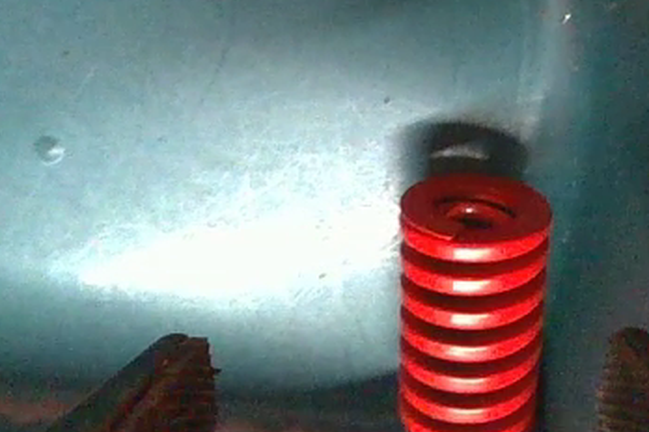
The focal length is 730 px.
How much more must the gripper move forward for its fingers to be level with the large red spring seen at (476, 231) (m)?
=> ~0.041 metres
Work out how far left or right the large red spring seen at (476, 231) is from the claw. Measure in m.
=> right: 0.012 metres
